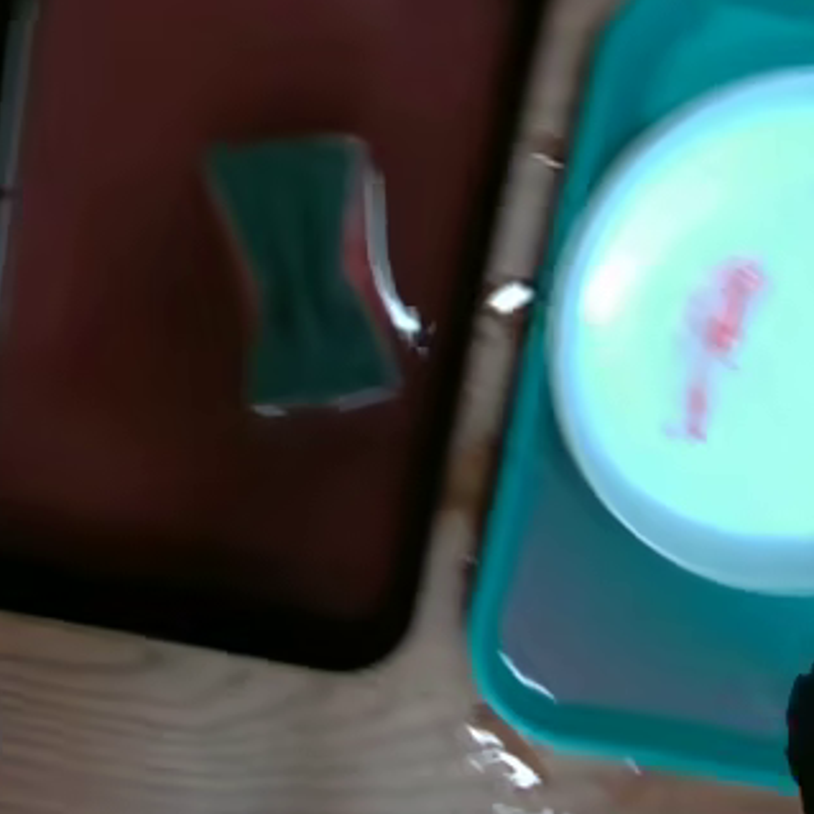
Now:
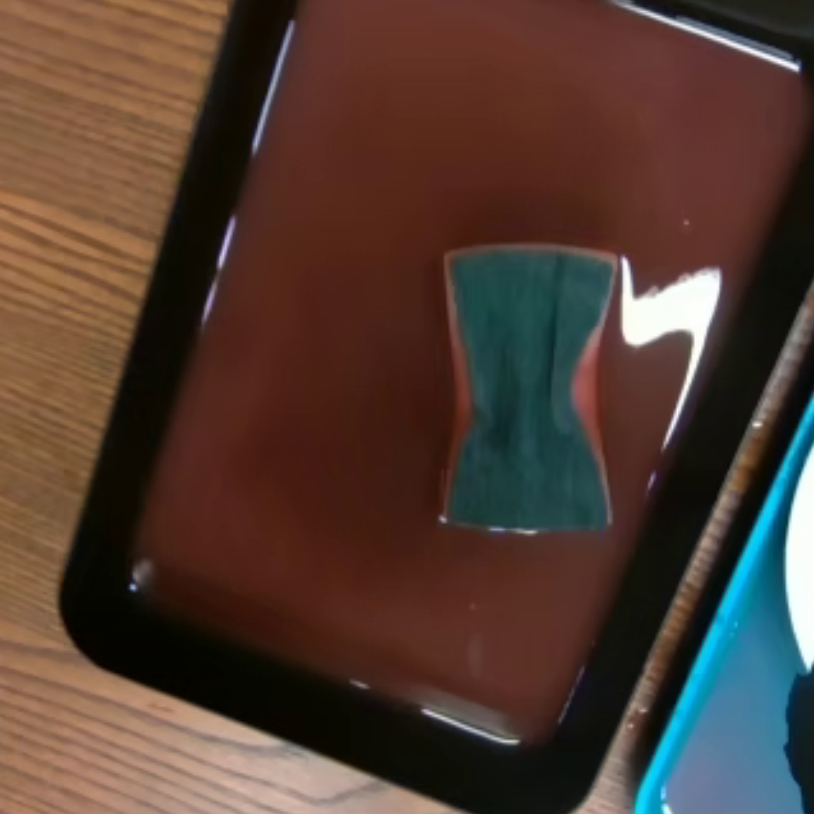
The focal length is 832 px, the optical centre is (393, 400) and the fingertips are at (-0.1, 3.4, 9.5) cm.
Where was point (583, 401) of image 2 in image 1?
[350, 274]
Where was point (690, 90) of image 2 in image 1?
out of view
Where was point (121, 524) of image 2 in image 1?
out of view
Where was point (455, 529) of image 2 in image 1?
[266, 419]
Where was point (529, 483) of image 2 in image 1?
[316, 357]
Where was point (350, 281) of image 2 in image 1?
[124, 202]
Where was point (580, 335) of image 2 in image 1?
[335, 213]
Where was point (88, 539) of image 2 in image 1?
out of view
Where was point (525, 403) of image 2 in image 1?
[298, 285]
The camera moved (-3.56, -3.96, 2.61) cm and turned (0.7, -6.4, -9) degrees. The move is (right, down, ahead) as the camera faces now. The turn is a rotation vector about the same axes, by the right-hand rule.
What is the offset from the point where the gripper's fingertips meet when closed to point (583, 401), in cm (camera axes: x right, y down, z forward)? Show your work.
In image 1: (350, 274)
Lens distortion: small
Corrected for the turn = (350, 274) rotated by (-0.7, 6.4, 9) degrees = (462, 286)
Parallax in x = 462 − 583 = -121 px
Pixels from centre = 462 − 393 = 69 px
Depth = (focal length × move right − pixels from centre × move ahead) / parallax = (832 × (-3.56) − 69 × 2.61) / (-121) = (-2961.92 − 180.09) / (-121) = -3142.01 / (-121) = 26.0 cm
Right of the camera = (x − centre x) × depth / focal length = (583 − 393) × 26.0 / 832 = 5.9 cm
Down from the camera = (y − centre y) × depth / focal length = (401 − 400) × 26.0 / 832 = 0.0 cm
Offset = (right, down, depth) − fingertips = (5.9, 0.0, 26.0) − (-0.1, 3.4, 9.5) = (6.0, -3.4, 16.5) cm
Is that point where the fingertips would close? no
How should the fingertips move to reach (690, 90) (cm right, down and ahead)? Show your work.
In image 1: out of view, so can't triangulate
Depth ≈ 26.8 cm
Right of the camera ≈ 9.7 cm
Down from the camera ≈ -10.1 cm
Offset = (right, down, depth) − fingertips = (9.7, -10.1, 26.8) − (-0.1, 3.4, 9.5) = (9.8, -13.5, 17.3) cm
Is that point where the fingertips would close? no
